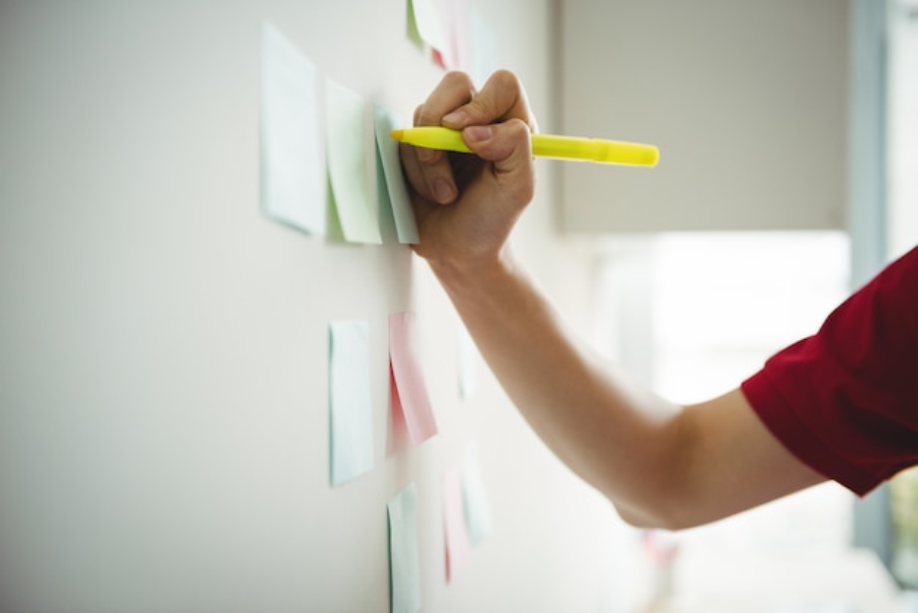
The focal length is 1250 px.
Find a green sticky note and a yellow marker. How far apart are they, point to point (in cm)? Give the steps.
Green sticky note: pixel (349, 164), depth ≈ 57.2 cm
Yellow marker: pixel (543, 147), depth ≈ 62.1 cm
Offset in the image plane ≈ 9.3 cm
Depth offset = 62.1 - 57.2 = 4.9 cm
Total distance = √(offset in the image plane² + depth offset²) = √(9.3² + 4.9²) = 10.5 cm
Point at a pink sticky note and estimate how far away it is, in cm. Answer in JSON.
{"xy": [409, 377], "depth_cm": 64.7}
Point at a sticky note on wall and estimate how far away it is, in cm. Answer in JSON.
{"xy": [291, 137], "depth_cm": 51.3}
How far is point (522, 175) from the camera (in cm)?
62.3
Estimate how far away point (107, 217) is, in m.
0.419
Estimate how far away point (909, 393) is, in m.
0.719
